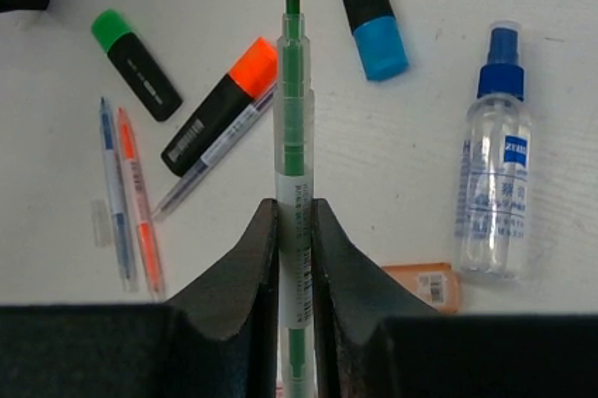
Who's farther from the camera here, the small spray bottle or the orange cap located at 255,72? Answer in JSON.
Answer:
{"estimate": "orange cap"}
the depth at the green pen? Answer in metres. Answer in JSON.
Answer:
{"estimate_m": 0.130}
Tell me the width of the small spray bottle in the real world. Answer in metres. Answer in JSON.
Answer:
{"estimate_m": 0.030}
